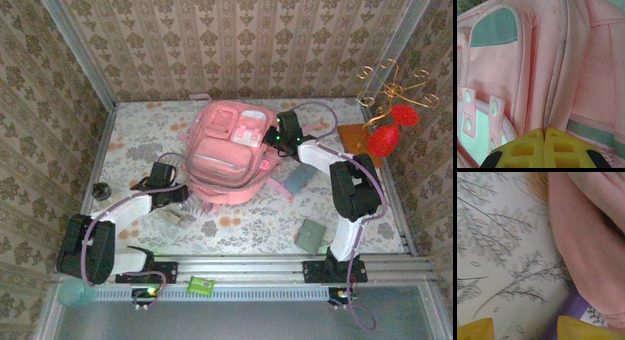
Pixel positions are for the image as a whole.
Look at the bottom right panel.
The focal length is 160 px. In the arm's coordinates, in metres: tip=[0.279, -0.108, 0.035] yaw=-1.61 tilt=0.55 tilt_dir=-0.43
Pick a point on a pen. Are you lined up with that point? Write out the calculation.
Pen: at (552, 332)
Spot straight below the gripper: (518, 316)
Gap right in the image ≈ 0.025 m
Gap up in the image ≈ -0.013 m
Image right, in the arm's axes = (cos(yaw), sin(yaw)) = (cos(-1.61), sin(-1.61)) = (-0.039, -0.999)
Image up, in the arm's axes = (-sin(yaw), cos(yaw)) = (0.999, -0.039)
Move = gap right * image right + gap up * image up = 0.025 * (-0.039, -0.999) + (-0.013) * (0.999, -0.039) = (-0.014, -0.024) m
Goal = tip + move = (0.279, -0.108) + (-0.014, -0.024) = (0.265, -0.132) m
Length of the move = sqrt((-0.014)^2 + (-0.024)^2) = 0.028 m
Lined up (within 0.02 m)? 0.028 >= 0.02, so no
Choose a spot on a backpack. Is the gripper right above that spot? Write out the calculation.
Backpack: at (605, 248)
Spot straight below the gripper: (518, 316)
Gap right in the image ≈ 0.052 m
Gap up in the image ≈ 0.045 m
Image right, in the arm's axes = (cos(yaw), sin(yaw)) = (cos(-1.61), sin(-1.61)) = (-0.039, -0.999)
Image up, in the arm's axes = (-sin(yaw), cos(yaw)) = (0.999, -0.039)
Move = gap right * image right + gap up * image up = 0.052 * (-0.039, -0.999) + 0.045 * (0.999, -0.039) = (0.043, -0.054) m
Goal = tip + move = (0.279, -0.108) + (0.043, -0.054) = (0.322, -0.162) m
Length of the move = sqrt(0.043^2 + (-0.054)^2) = 0.069 m
Lined up (within 0.02 m)? 0.069 >= 0.02, so no
